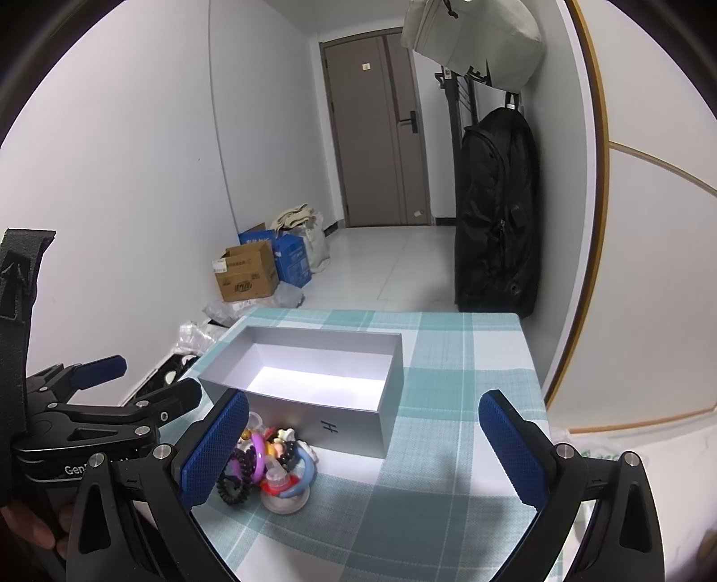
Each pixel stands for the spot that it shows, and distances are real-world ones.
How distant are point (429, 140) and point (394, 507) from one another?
99.27 inches

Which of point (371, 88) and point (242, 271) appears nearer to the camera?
point (242, 271)

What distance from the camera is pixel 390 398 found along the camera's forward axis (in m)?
0.21

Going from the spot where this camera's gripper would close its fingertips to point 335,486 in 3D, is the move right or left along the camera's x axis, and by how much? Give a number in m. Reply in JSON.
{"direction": "left", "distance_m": 0.024}

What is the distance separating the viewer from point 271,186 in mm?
1611

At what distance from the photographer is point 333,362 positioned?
0.29 metres

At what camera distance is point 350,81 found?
1876mm

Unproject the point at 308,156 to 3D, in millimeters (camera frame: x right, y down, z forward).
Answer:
(-466, -1268, 1991)

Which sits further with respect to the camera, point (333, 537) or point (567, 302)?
point (567, 302)

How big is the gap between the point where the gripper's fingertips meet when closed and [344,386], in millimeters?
167

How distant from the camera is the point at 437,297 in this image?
1289mm

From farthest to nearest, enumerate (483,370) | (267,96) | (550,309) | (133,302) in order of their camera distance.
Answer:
(267,96), (133,302), (550,309), (483,370)

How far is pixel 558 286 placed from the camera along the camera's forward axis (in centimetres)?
36.4

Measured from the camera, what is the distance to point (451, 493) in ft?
0.55

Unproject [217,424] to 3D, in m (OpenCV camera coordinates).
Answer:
(-0.048, 0.037, 0.075)

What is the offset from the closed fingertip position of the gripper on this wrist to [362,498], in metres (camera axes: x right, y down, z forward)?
(-0.003, 0.107, 0.047)

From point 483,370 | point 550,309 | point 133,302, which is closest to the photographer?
point 483,370

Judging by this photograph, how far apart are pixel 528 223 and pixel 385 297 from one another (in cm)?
96.1

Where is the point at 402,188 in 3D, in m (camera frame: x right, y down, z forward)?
(0.340, -1.112, 2.330)

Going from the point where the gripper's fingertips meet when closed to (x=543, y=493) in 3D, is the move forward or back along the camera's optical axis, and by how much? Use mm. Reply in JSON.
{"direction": "back", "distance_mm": 79}

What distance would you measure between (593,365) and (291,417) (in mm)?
477

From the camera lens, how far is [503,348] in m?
0.30

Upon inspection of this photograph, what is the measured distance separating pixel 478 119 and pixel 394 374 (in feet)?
4.73

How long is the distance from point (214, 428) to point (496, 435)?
9.5 centimetres

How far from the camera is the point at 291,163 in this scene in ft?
5.89

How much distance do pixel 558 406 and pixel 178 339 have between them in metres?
1.34

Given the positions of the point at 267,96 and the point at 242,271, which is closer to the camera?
the point at 242,271
